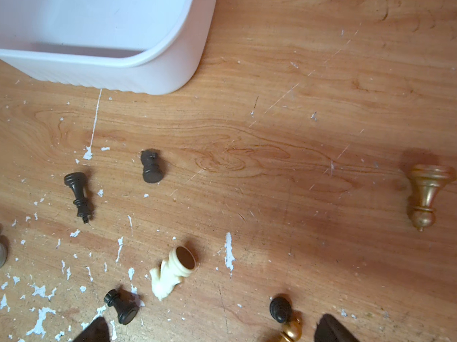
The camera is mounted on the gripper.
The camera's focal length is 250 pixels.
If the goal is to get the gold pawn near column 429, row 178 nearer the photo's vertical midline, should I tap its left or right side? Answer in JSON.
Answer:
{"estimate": "right"}
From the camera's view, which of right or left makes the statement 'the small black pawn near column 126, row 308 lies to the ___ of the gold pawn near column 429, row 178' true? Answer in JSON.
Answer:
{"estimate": "left"}
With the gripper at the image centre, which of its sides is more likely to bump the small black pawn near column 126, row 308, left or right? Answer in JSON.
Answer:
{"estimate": "left"}
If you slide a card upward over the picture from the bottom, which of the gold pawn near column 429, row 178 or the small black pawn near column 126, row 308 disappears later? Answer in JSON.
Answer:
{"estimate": "the gold pawn"}
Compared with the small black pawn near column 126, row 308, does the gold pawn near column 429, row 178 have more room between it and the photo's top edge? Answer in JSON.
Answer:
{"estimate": "no"}
